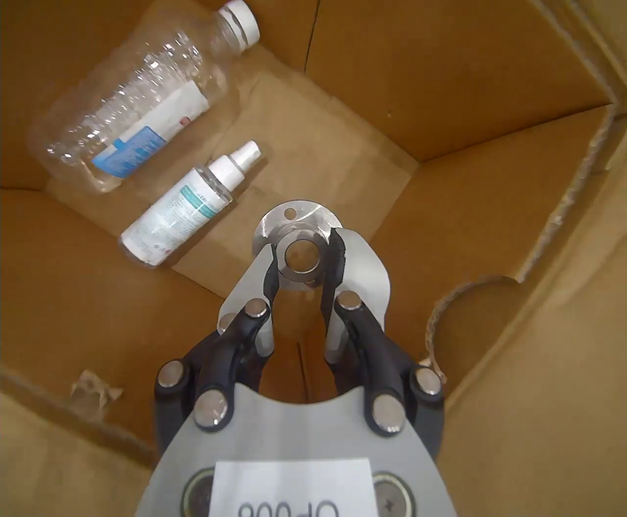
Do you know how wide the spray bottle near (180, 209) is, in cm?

4.0 cm

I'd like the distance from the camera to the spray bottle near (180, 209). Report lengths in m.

0.189 m

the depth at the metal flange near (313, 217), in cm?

13.3 cm

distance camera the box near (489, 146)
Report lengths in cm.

14.5 cm

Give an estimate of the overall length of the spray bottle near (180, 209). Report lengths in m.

0.137 m

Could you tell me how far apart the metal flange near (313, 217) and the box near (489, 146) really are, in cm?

12.8 cm

